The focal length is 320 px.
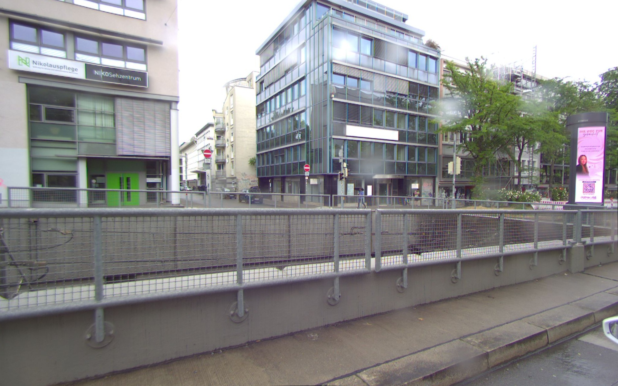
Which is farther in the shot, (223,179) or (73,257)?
(223,179)

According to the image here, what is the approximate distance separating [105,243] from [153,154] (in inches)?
517

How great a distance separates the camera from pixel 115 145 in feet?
63.6

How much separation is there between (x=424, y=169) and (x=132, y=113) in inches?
1076

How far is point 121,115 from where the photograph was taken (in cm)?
1945

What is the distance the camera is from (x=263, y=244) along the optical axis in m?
11.3

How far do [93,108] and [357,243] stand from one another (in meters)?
17.3

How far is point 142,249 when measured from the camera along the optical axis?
9.46 meters

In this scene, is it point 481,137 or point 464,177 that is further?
point 464,177

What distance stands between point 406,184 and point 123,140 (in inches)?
1085

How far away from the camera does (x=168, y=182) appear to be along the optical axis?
24.4m

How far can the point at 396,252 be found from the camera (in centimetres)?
1483

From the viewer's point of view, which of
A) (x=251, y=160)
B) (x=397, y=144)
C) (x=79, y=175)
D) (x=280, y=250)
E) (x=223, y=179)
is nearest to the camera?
(x=280, y=250)

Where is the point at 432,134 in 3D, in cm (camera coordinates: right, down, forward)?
(1302, -632, 3418)

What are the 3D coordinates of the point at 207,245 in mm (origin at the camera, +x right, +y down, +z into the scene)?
(-3408, 1593, 10432)

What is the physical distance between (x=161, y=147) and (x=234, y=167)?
32.5m

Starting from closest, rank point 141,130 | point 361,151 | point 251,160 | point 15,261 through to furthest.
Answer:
point 15,261, point 141,130, point 361,151, point 251,160

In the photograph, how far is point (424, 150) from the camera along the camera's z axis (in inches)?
1335

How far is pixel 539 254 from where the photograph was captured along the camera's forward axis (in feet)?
17.9

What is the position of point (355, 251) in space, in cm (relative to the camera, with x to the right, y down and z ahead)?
(188, 232, 1365)

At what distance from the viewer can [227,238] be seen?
10.7 m

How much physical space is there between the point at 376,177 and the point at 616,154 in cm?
3411

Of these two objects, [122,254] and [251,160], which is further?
[251,160]
